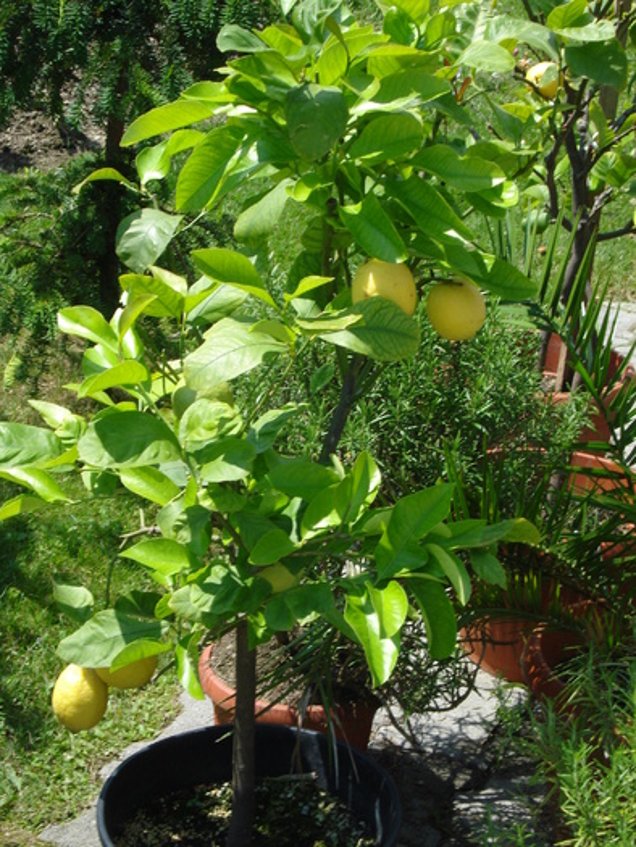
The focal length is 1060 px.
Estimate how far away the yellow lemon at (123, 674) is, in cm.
171.9
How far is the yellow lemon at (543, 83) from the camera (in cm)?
273.6
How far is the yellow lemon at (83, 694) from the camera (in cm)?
174.6
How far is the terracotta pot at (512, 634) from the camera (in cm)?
258.4
